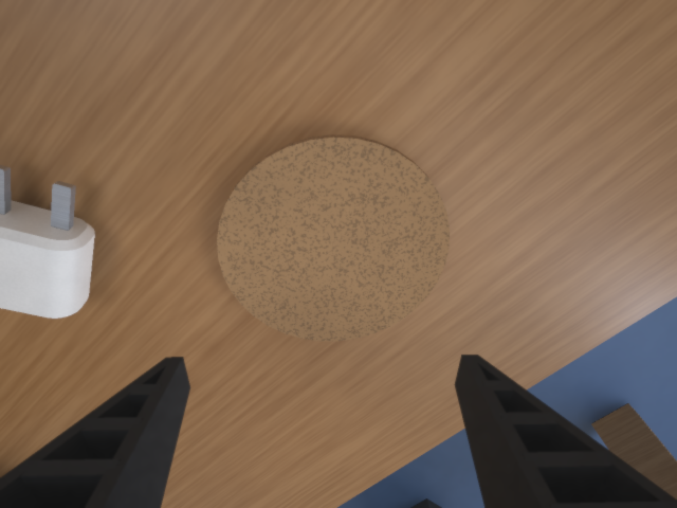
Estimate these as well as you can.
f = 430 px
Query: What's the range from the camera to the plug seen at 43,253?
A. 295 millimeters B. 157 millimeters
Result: B
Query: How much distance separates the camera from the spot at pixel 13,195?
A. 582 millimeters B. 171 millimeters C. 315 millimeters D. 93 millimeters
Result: B
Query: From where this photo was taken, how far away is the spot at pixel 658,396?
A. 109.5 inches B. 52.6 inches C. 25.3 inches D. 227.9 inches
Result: B
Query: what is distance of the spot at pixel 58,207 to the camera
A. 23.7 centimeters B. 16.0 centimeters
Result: B
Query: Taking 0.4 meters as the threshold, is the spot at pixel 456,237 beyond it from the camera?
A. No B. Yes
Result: A
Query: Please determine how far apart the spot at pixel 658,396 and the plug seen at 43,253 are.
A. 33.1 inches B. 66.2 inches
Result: B
